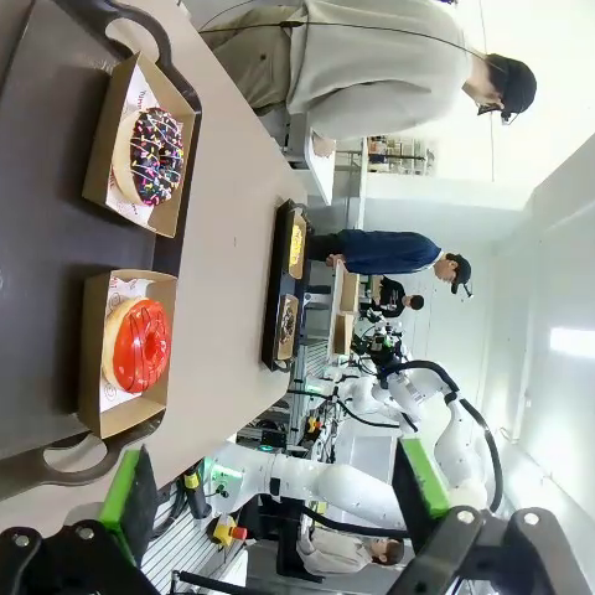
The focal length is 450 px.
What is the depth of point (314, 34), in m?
0.942
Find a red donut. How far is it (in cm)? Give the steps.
Pixel: (136, 347)
Opposite edges: (132, 392), (141, 297)
Span in pixels = √((141 − 132)² + (392 − 297)²) = 95 px
Real span ≈ 9.0 cm
Depth = focal length × real span ÷ span in pixels = 450 × 9.0 ÷ 95 = 42.6 cm
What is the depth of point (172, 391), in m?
0.563
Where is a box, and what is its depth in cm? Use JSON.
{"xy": [128, 77], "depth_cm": 32.7}
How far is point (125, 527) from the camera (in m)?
0.097
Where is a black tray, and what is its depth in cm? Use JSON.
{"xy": [37, 238], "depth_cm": 29.9}
